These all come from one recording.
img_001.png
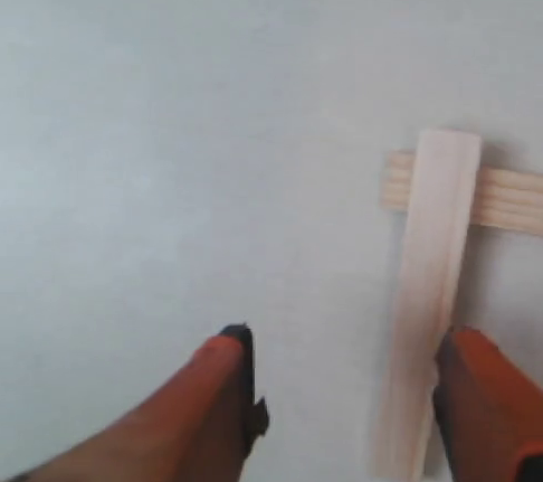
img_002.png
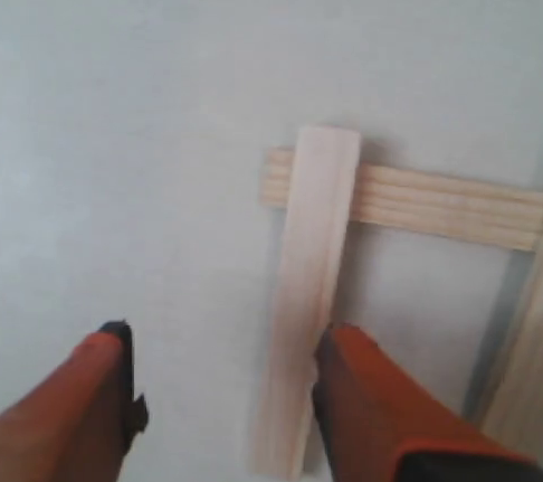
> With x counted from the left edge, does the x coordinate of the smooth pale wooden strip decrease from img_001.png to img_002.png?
yes
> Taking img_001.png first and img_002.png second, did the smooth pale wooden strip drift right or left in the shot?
left
